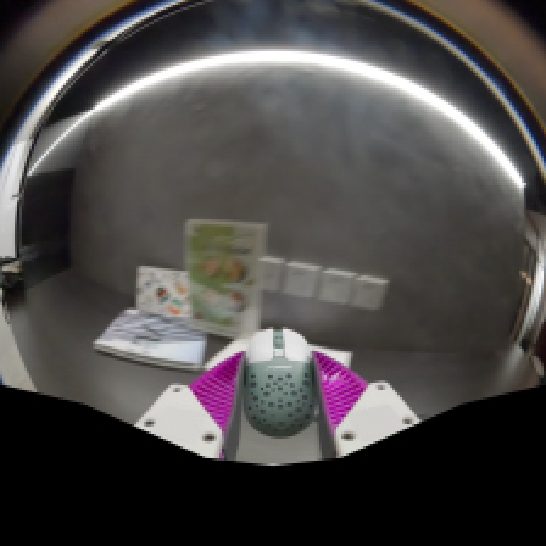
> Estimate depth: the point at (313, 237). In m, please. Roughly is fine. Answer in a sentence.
In this image, the depth of the point at (313, 237) is roughly 0.56 m.
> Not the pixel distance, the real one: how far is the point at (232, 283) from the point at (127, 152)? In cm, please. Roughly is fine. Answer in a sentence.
A straight line from the point at (232, 283) to the point at (127, 152) would be 67 cm long.
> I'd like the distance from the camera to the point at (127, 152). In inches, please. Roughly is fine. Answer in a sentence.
Relative to the camera, the point at (127, 152) sits at a depth of 22 in.
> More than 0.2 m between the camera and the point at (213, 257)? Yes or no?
yes
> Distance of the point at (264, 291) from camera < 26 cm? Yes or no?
no
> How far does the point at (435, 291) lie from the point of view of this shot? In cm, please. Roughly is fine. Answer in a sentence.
Measured from the camera, the point at (435, 291) is 54 cm away.
